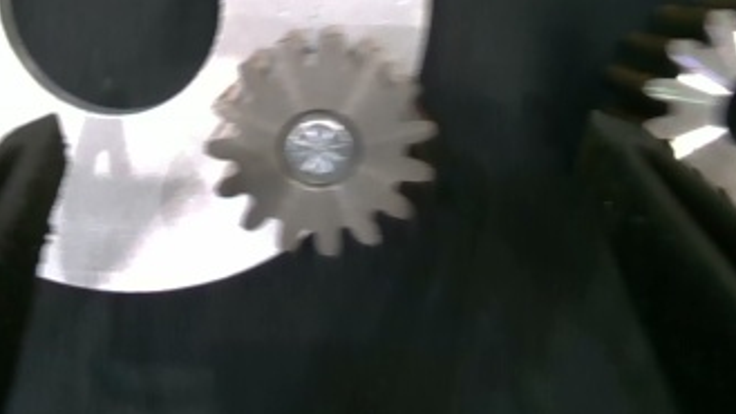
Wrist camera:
Tell which is farther away: the spot at pixel <332, 231> or the spot at pixel <325, 392>. Answer: spot at pixel <325, 392>
Tell which is farther away: the spot at pixel <312, 372> or the spot at pixel <206, 10>. Answer: spot at pixel <312, 372>
How far back from the lens is the spot at pixel <256, 39>, in cm? Answer: 15.5
